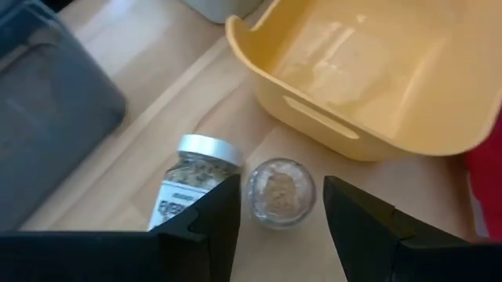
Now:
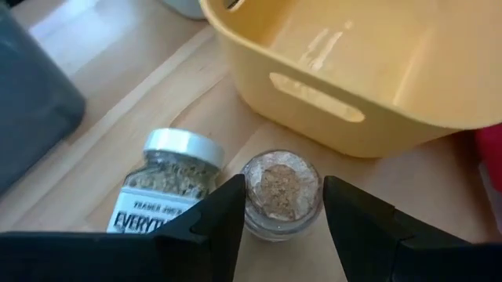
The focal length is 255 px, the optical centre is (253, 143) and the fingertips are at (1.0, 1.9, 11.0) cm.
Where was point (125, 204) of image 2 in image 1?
[166, 194]
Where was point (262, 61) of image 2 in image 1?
[276, 88]
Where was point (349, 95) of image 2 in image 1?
[347, 123]
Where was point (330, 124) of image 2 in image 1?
[333, 136]
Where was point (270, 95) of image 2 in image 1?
[283, 107]
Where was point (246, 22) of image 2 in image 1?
[264, 40]
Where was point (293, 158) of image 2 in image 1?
[292, 169]
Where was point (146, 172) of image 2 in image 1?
[180, 169]
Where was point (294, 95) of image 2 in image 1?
[303, 112]
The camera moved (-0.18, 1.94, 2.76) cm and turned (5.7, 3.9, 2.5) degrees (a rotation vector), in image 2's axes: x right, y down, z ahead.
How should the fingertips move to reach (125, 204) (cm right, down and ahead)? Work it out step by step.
In image 1: (166, 194)
Lens distortion: small
Corrected for the turn = (166, 194) rotated by (-5.7, -3.9, -2.5) degrees = (147, 227)
Shift in y = 227 - 204 = 23 px
Pixels from centre = 227 - 143 = 84 px
Depth = (focal length × move down - pixels from centre × move ahead) / shift = (255 × 1.94 - 84 × 2.76) / 23 = (494.7 - 231.84) / 23 = 262.86 / 23 = 11.4 cm
Right of the camera = (x - centre x) × depth / focal length = (125 - 253) × 11.4 / 255 = -5.7 cm
Down from the camera = (y - centre y) × depth / focal length = (204 - 143) × 11.4 / 255 = 2.7 cm
Offset = (right, down, depth) - fingertips = (-5.7, 2.7, 11.4) - (1.0, 1.9, 11.0) = (-6.7, 0.8, 0.4) cm
Would closing now pinch that exact spot? no
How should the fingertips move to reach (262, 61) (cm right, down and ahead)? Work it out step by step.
In image 1: (276, 88)
Lens distortion: small
Corrected for the turn = (276, 88) rotated by (-5.7, -3.9, -2.5) degrees = (257, 114)
Shift in y = 114 - 61 = 53 px
Pixels from centre = 114 - 143 = -29 px
Depth = (focal length × move down - pixels from centre × move ahead) / shift = (255 × 1.94 - (-29) × 2.76) / 53 = (494.7 - (-80.04)) / 53 = 574.74 / 53 = 10.8 cm
Right of the camera = (x - centre x) × depth / focal length = (262 - 253) × 10.8 / 255 = 0.4 cm
Down from the camera = (y - centre y) × depth / focal length = (61 - 143) × 10.8 / 255 = -3.5 cm
Offset = (right, down, depth) - fingertips = (0.4, -3.5, 10.8) - (1.0, 1.9, 11.0) = (-0.6, -5.4, -0.2) cm
Would closing now pinch that exact spot? no
